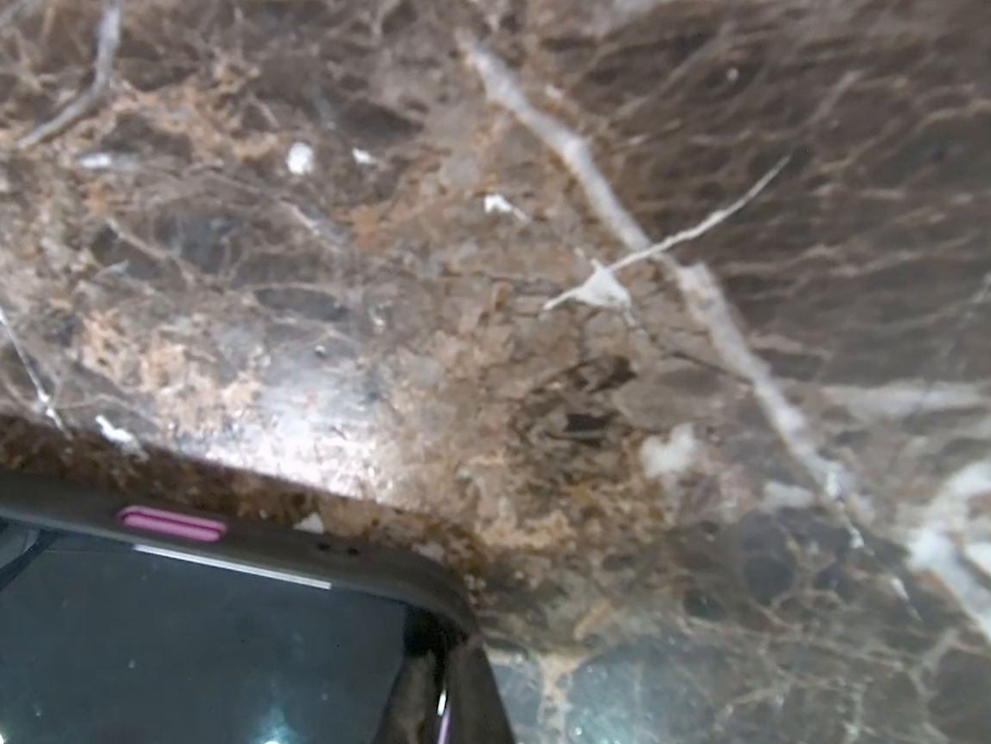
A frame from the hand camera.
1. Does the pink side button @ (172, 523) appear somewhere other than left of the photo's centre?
No.
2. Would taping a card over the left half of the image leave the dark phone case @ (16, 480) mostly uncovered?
No.
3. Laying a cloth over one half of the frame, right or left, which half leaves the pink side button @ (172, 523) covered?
Left.
